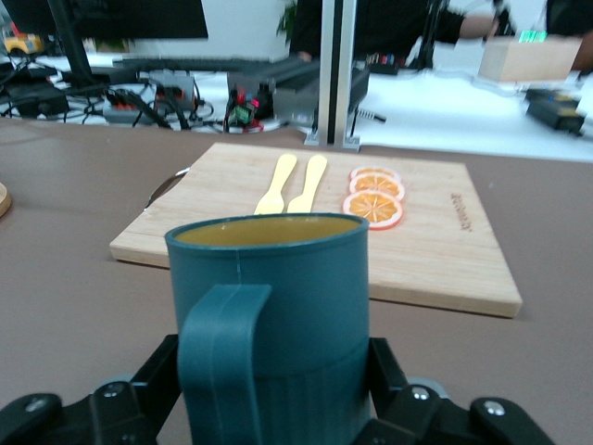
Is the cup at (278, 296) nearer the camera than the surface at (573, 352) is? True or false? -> True.
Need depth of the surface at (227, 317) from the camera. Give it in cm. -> About 9.8cm.
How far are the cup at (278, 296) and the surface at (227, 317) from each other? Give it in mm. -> About 18mm.
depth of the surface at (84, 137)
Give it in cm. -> About 56.5cm.
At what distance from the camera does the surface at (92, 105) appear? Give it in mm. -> About 724mm.
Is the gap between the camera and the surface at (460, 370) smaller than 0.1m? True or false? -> False.
